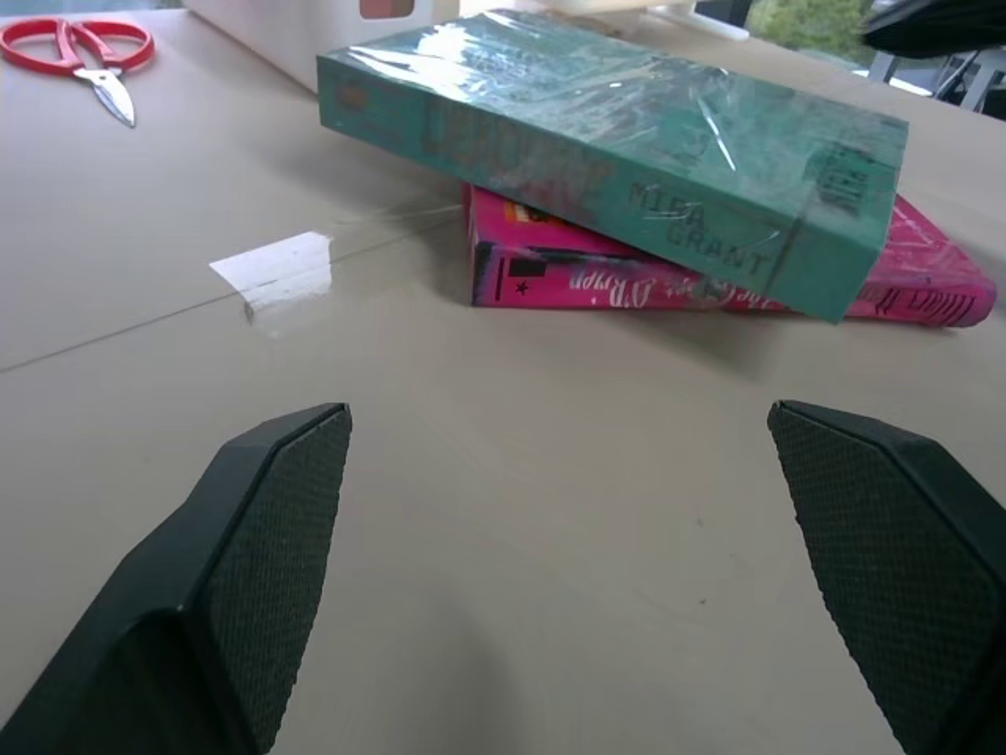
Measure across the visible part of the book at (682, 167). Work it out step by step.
Physical size ~ 22.8 cm
Edges: (317, 63), (887, 226)
Size in pixels = sqrt((887 - 317)**2 + (226 - 63)**2) = 593 px
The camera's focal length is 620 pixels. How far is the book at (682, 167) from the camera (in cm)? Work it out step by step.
Depth = focal length * physical size / size in pixels = 620 * 22.8 / 593 = 23.8 cm
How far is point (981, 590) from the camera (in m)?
0.06
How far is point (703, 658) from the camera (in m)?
0.15
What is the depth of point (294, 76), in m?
0.37
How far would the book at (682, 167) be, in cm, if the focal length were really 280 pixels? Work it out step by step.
Depth = focal length * physical size / size in pixels = 280 * 22.8 / 593 = 10.8 cm
